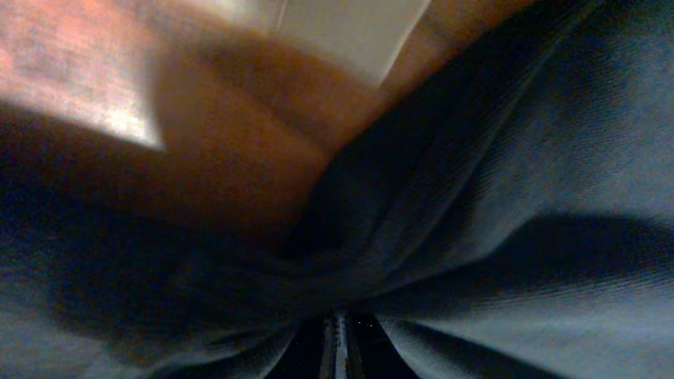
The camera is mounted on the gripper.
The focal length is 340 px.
The front-to-back separation from the spot at pixel x=81, y=75 back to the spot at pixel x=653, y=102 is 2.6 cm.
By my estimate, the spot at pixel x=199, y=22 is 6.3 cm from the camera.
The estimated depth of the spot at pixel x=429, y=91 from the camera is 8.8 cm.
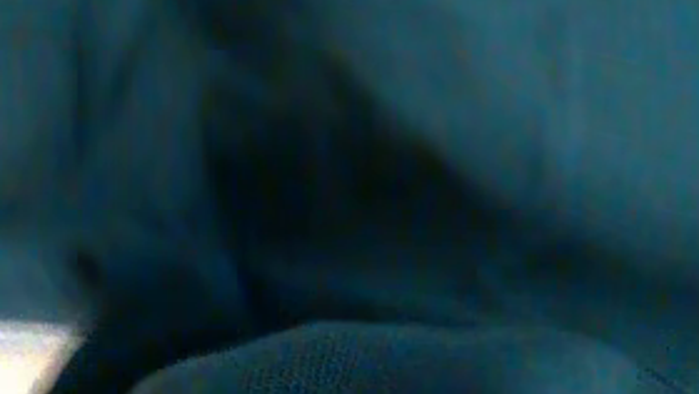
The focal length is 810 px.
By my estimate, the spot at pixel x=685, y=63 is 36.8 cm from the camera.
The estimated depth of the spot at pixel x=36, y=88 from the camera is 28.2 cm.
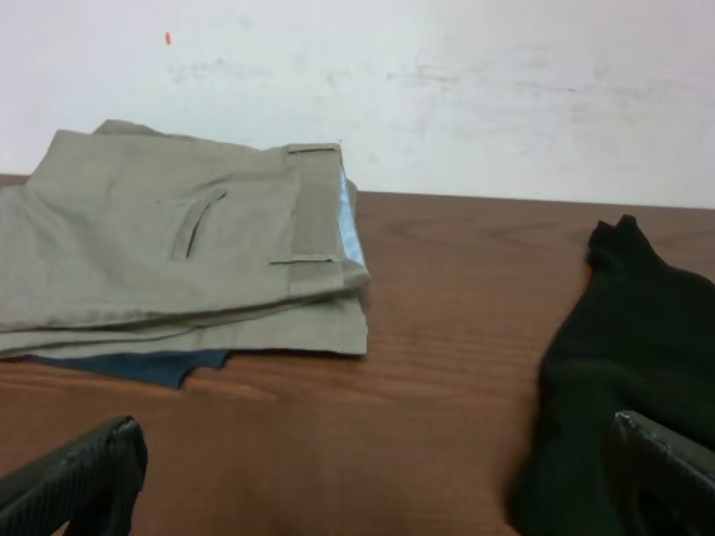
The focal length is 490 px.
By my estimate, the spot at pixel x=288, y=305 is 34.6 cm from the camera.
The estimated depth of the spot at pixel x=249, y=444 from the camera is 28.8 cm.
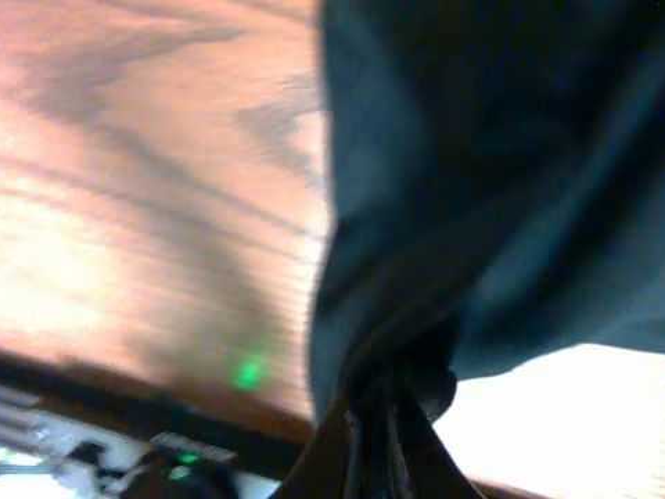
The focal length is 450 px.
By my estimate, the spot at pixel x=125, y=103 is 19.4 cm from the camera.
The estimated depth of the spot at pixel x=517, y=437 from the camera is 20.5 cm.
